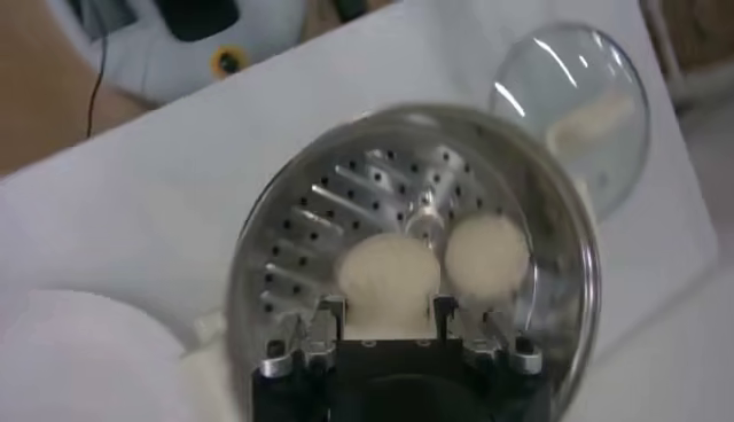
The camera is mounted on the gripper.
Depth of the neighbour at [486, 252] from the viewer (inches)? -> ~12.5 in.
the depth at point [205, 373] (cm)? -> ~25.3 cm.
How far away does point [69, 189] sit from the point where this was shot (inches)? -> ~15.5 in.
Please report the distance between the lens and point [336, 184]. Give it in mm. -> ~317 mm.
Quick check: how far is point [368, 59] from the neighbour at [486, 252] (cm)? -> ~30.0 cm.
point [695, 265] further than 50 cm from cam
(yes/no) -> Yes.
